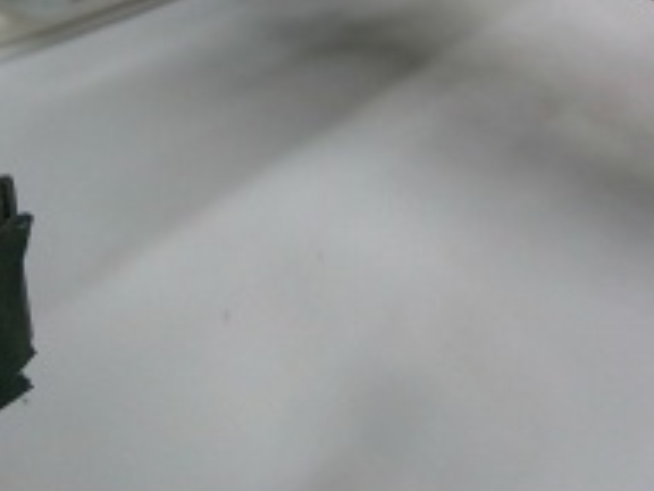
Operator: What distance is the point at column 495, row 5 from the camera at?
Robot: 35.7 cm.
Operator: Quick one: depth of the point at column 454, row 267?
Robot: 24.0 cm.
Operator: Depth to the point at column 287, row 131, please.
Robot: 25.6 cm.
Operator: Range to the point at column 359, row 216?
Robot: 24.1 cm.
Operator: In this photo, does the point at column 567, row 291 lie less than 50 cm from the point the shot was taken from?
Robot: Yes.
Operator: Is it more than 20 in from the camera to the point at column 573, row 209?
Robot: No.
